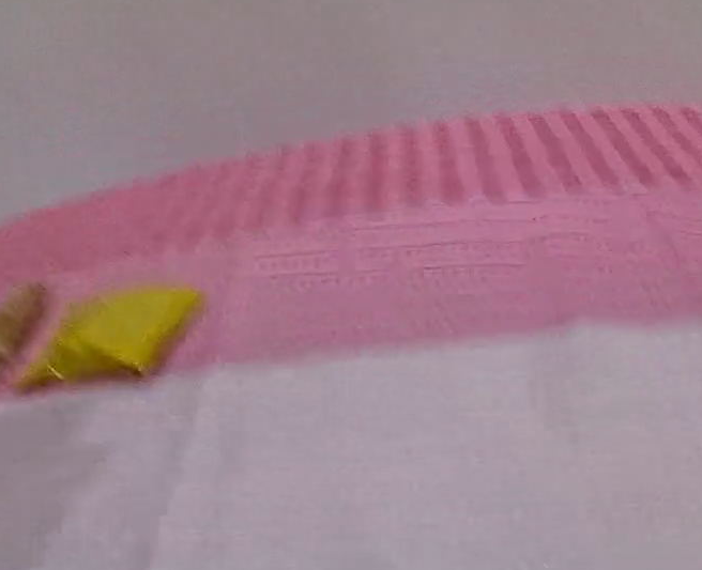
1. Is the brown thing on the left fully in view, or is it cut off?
Cut off by the edge
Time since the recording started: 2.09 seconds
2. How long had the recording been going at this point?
2.09 seconds
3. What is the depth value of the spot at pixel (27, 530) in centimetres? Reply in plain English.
From the lens, the spot at pixel (27, 530) is about 24.6 cm away.
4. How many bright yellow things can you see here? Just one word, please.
One
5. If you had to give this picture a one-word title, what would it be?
Pinkness
